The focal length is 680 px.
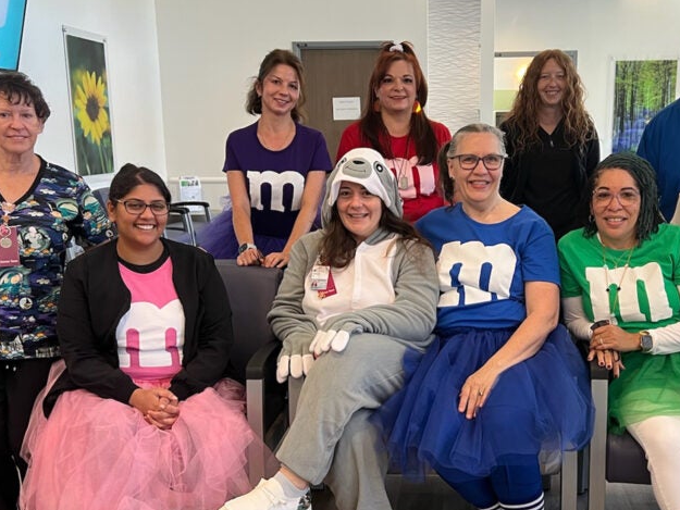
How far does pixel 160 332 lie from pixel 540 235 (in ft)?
4.15

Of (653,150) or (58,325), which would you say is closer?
(58,325)

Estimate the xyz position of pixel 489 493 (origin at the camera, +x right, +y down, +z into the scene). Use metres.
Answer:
(0.46, 0.73, 2.07)

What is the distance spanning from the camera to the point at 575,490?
198 cm

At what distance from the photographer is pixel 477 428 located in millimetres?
1894

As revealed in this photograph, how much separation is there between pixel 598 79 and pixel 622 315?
751 cm

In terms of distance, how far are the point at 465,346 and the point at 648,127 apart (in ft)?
4.50

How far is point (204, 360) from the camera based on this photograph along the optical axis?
2.23 m

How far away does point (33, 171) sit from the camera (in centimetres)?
223

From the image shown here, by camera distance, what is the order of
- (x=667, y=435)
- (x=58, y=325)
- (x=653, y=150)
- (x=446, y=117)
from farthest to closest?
(x=446, y=117) → (x=653, y=150) → (x=58, y=325) → (x=667, y=435)

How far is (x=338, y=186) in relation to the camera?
2.32 meters

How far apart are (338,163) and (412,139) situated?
58cm

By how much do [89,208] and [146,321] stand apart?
41 centimetres

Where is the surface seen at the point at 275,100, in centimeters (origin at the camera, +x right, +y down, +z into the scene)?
(-25, -62, 279)

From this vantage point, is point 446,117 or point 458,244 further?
point 446,117

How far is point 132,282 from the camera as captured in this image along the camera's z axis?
87.7 inches

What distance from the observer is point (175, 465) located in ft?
6.55

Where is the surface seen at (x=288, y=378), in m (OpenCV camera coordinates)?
(-0.16, 0.39, 2.16)

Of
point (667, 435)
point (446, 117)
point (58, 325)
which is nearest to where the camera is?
point (667, 435)

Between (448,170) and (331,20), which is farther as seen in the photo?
(331,20)

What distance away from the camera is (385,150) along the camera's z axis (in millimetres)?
2815

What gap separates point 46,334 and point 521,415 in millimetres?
1472

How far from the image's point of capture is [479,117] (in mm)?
5936
